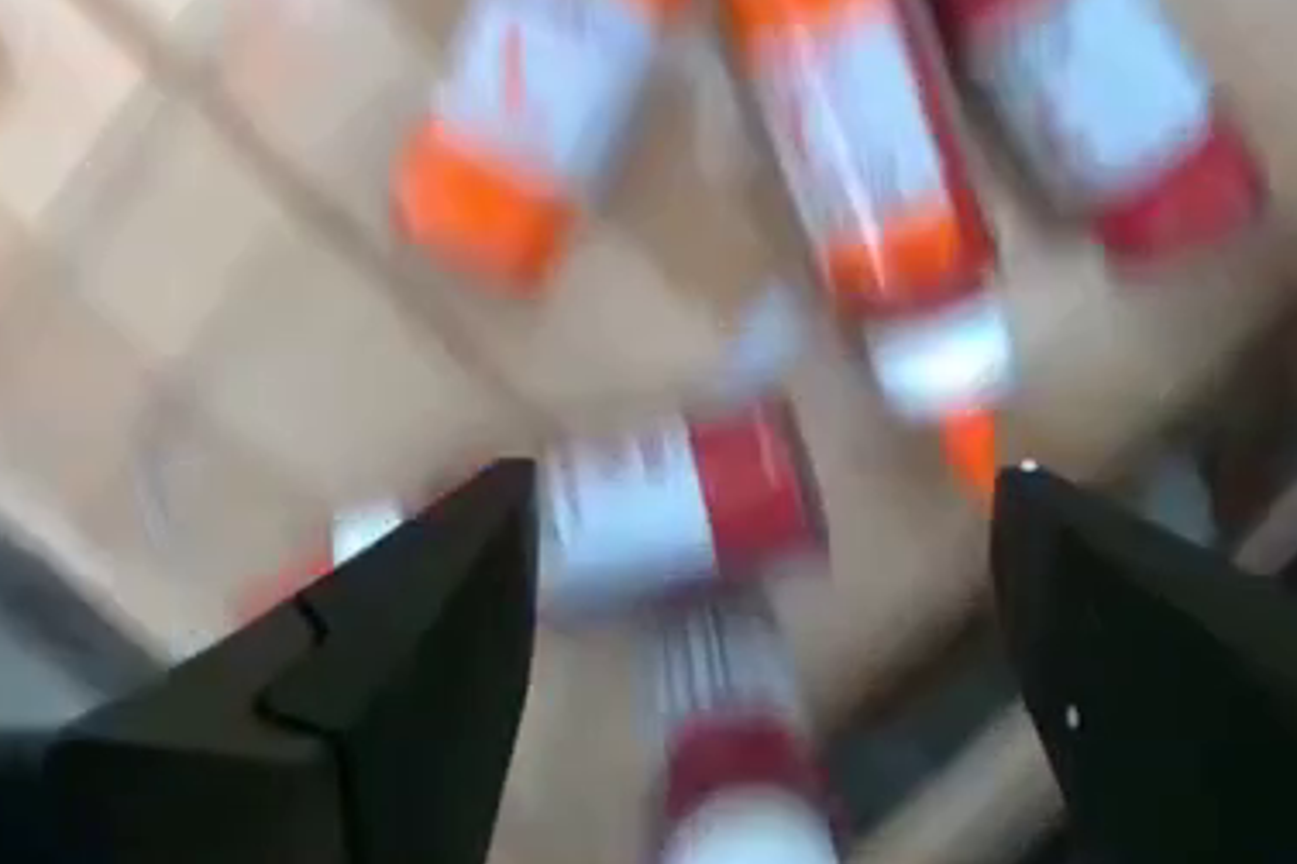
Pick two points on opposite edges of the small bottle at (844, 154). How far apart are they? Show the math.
Actual size ≈ 3.4 cm
Opposite edges: (786, 176), (950, 114)
Size in the image = √((950 - 786)² + (176 - 114)²) = 175 px
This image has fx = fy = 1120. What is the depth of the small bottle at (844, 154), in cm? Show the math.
Depth = focal length · actual size / size in the image = 1120 · 3.4 / 175 = 21.8 cm
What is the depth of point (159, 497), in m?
0.248
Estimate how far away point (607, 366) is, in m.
0.248
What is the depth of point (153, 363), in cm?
24.3
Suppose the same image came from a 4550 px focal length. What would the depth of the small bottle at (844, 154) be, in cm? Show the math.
Depth = focal length · actual size / size in the image = 4550 · 3.4 / 175 = 88.4 cm
